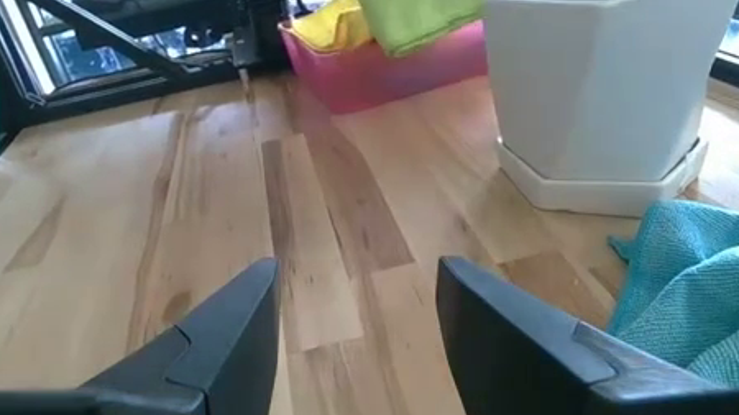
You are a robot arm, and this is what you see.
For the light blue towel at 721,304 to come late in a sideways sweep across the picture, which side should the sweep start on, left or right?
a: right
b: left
b

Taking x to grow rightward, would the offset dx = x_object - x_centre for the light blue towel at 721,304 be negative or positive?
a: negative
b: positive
b

